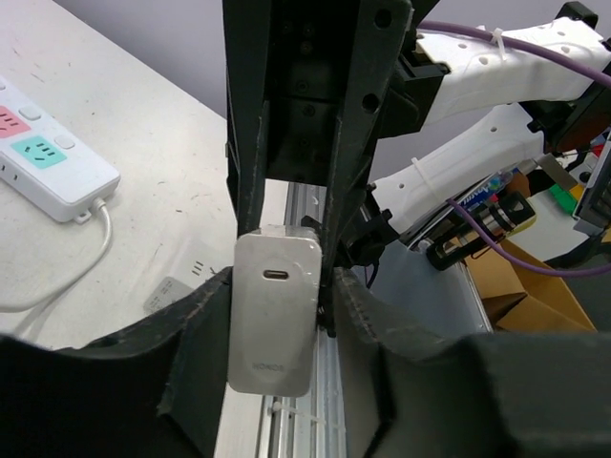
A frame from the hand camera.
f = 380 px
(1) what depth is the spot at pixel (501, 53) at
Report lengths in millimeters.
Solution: The depth is 315 millimeters.
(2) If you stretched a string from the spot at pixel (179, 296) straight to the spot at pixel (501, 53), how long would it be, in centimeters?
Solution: Roughly 35.3 centimeters.
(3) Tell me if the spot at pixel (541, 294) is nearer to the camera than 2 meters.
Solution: Yes
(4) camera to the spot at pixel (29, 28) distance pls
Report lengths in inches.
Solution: It's roughly 19.4 inches from the lens.
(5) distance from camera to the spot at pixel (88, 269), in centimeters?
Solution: That's 34.4 centimeters.
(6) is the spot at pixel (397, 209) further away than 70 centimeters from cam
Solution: No
